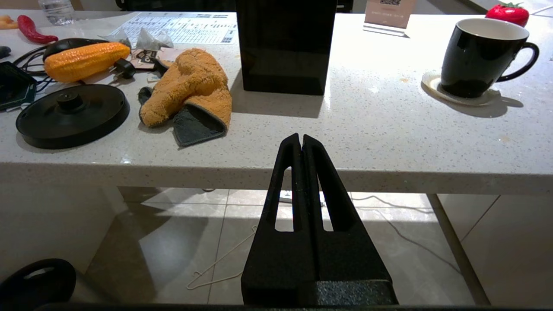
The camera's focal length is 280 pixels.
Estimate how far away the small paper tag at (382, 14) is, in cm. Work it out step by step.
Real size ≈ 10.3 cm
Endpoints: (365, 14), (411, 14)
Size in pixels = 411 − 365 = 46 px
Distance from the camera = focal length × real size ÷ size in pixels = 280 × 10.3 ÷ 46 = 62.7 cm
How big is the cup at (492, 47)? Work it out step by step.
Real size ≈ 10.9 cm
Endpoints: (484, 91), (498, 20)
Size in pixels = √((498 − 484)² + (91 − 20)²) = 72 px
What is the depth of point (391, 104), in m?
0.437
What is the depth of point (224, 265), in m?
1.177
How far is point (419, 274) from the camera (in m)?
1.132
